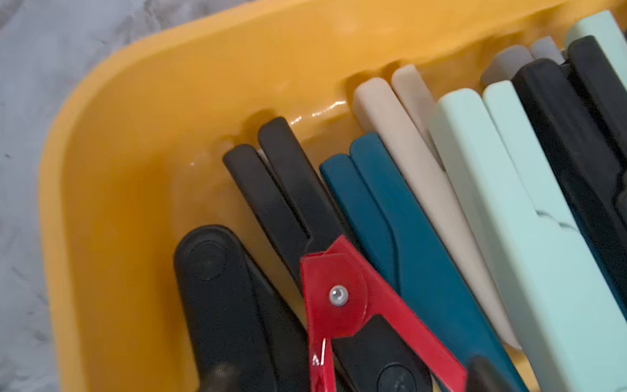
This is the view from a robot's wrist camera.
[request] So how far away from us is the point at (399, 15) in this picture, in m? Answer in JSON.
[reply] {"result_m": 0.156}
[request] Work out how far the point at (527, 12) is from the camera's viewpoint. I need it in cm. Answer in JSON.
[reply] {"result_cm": 18.3}
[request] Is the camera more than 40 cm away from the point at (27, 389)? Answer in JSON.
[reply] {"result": false}
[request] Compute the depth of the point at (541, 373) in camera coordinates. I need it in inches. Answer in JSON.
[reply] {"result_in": 5.3}
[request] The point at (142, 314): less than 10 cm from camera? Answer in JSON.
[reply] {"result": false}
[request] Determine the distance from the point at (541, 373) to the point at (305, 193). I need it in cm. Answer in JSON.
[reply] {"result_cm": 11.4}
